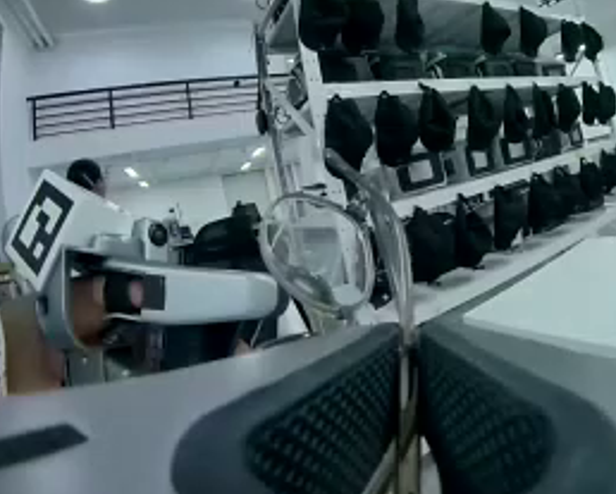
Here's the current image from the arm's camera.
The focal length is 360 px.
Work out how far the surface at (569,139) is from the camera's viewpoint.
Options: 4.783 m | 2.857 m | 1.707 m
1.707 m
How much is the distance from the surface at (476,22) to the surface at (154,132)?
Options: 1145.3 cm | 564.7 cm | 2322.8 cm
564.7 cm
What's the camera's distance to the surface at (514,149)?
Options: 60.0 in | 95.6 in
60.0 in
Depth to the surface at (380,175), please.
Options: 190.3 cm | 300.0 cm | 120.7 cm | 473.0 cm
120.7 cm
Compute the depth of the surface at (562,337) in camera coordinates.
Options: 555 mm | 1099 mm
555 mm
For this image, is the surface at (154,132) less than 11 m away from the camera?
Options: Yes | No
Yes
